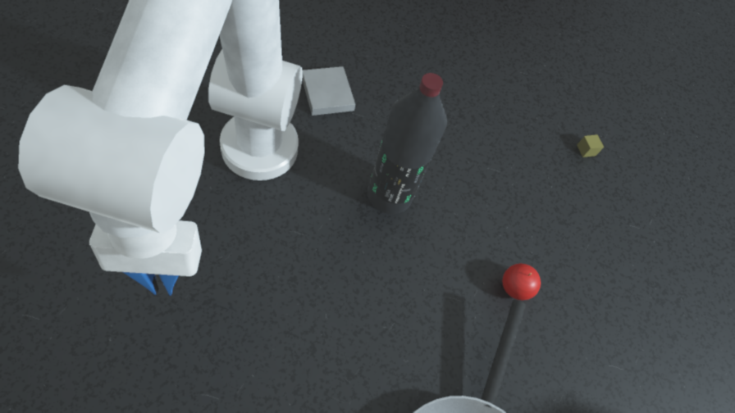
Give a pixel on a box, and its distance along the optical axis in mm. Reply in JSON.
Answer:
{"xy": [327, 90], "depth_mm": 1061}

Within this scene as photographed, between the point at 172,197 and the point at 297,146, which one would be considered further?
the point at 297,146

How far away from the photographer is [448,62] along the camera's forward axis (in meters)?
1.183

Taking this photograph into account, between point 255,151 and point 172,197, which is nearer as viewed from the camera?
point 172,197

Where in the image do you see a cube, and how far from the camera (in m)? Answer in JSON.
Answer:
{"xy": [590, 146], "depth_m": 1.081}

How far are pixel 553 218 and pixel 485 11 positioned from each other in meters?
0.584

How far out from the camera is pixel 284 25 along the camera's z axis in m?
1.161

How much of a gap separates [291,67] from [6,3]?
0.710 metres

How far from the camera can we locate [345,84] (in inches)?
42.36

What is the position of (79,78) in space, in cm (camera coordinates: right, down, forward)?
(-56.1, -25.0, 100.8)

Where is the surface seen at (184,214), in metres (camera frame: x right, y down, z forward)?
(-0.318, 0.014, 0.903)

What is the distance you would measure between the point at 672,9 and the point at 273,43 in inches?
48.57

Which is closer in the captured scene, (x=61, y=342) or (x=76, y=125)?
(x=76, y=125)

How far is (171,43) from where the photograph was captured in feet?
1.526

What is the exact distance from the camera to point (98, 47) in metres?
1.052

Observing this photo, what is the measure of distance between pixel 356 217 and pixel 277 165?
17.2 centimetres

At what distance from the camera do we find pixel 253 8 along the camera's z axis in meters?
0.627

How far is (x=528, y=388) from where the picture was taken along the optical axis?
0.846 m

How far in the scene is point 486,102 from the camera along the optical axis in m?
1.142
